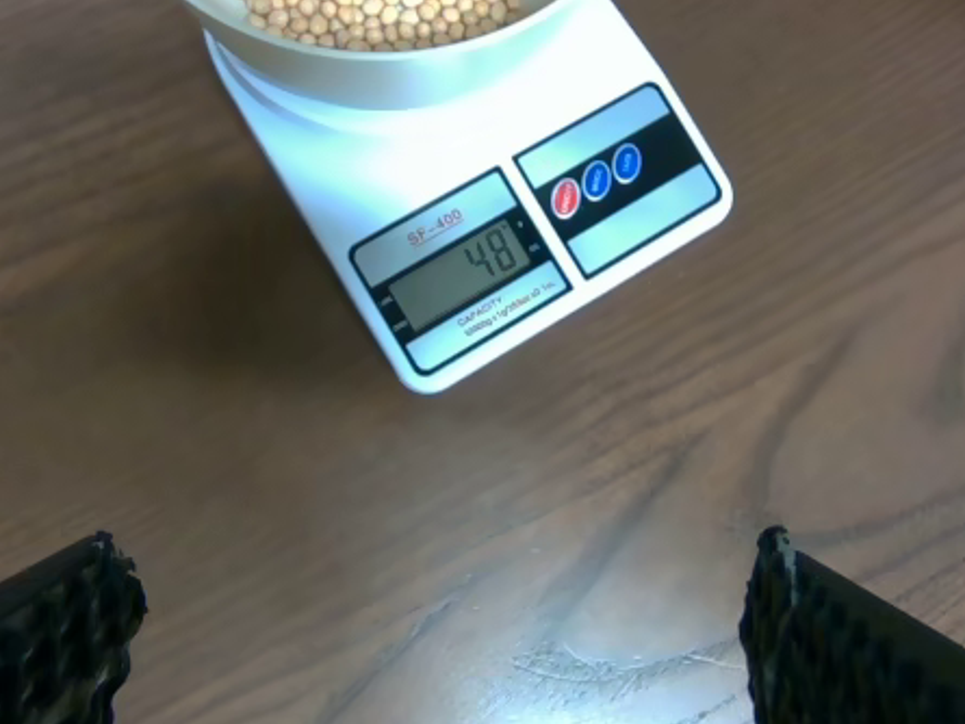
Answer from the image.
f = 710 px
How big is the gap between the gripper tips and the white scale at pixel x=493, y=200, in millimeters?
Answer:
Around 197 mm.
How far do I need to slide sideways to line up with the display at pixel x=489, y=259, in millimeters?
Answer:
16 mm right.
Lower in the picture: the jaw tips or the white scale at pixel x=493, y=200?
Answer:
The jaw tips.
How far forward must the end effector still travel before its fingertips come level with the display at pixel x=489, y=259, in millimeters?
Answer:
Around 185 mm.
